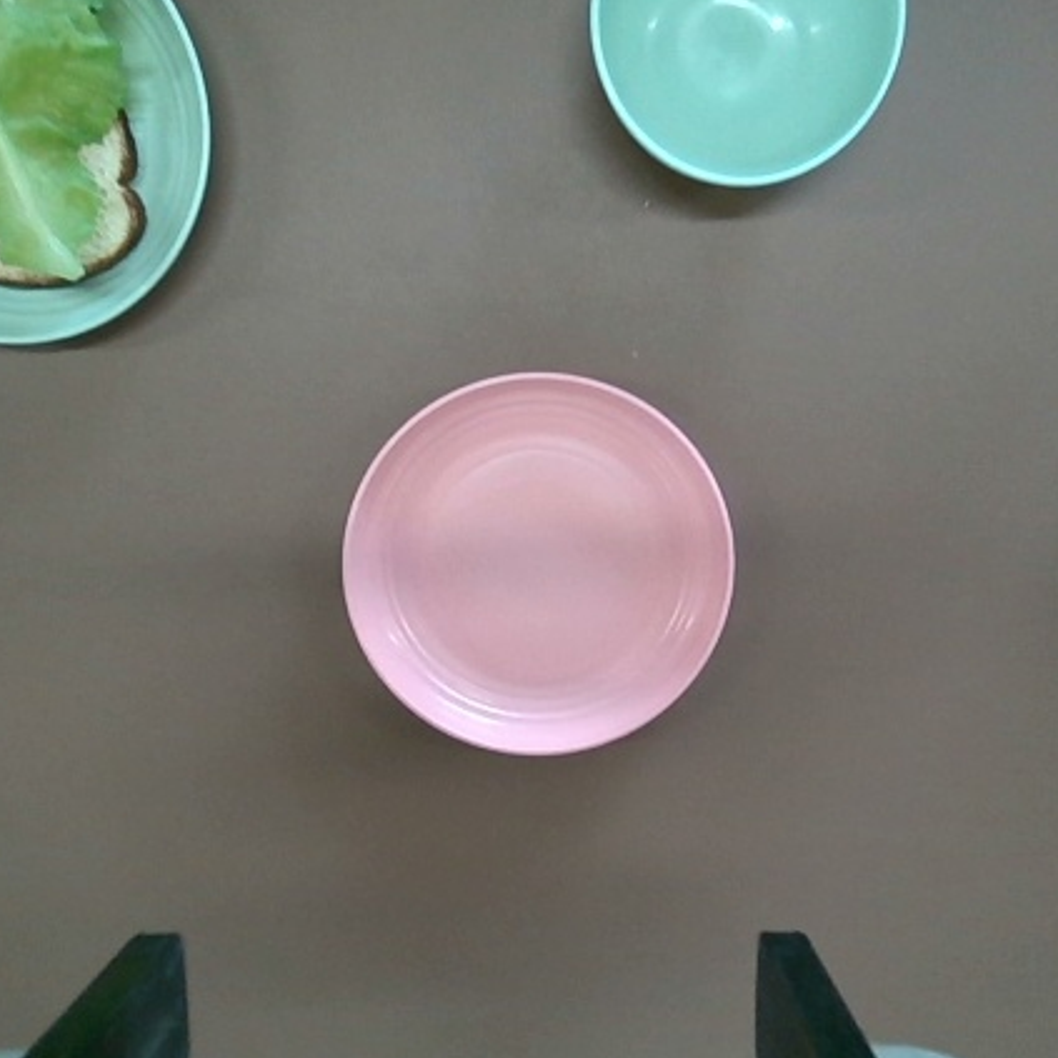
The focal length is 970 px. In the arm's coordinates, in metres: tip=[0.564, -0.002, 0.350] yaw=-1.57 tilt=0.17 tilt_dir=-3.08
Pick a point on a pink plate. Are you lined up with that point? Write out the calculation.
Pink plate: at (541, 539)
Spot straight below the gripper: (507, 531)
Error right in the picture ≈ 0.018 m
Error up in the picture ≈ -0.004 m
Picture right, in the arm's axes = (cos(yaw), sin(yaw)) = (cos(-1.57), sin(-1.57)) = (0.001, -1.000)
Picture up, in the arm's axes = (-sin(yaw), cos(yaw)) = (1.000, 0.001)
Move = error right * picture right + error up * picture up = 0.018 * (0.001, -1.000) + (-0.004) * (1.000, 0.001) = (-0.004, -0.018) m
Target = tip + move = (0.564, -0.002) + (-0.004, -0.018) = (0.560, -0.020) m
Length of the move = sqrt((-0.004)^2 + (-0.018)^2) = 0.018 m
Lined up (within 0.02 m)? 0.018 < 0.02, so yes
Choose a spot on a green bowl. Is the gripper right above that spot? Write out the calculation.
Green bowl: at (741, 78)
Spot straight below the gripper: (507, 531)
Error right in the picture ≈ 0.116 m
Error up in the picture ≈ 0.214 m
Picture right, in the arm's axes = (cos(yaw), sin(yaw)) = (cos(-1.57), sin(-1.57)) = (0.001, -1.000)
Picture up, in the arm's axes = (-sin(yaw), cos(yaw)) = (1.000, 0.001)
Move = error right * picture right + error up * picture up = 0.116 * (0.001, -1.000) + 0.214 * (1.000, 0.001) = (0.214, -0.116) m
Target = tip + move = (0.564, -0.002) + (0.214, -0.116) = (0.778, -0.118) m
Length of the move = sqrt(0.214^2 + (-0.116)^2) = 0.243 m
Lined up (within 0.02 m)? 0.243 >= 0.02, so no
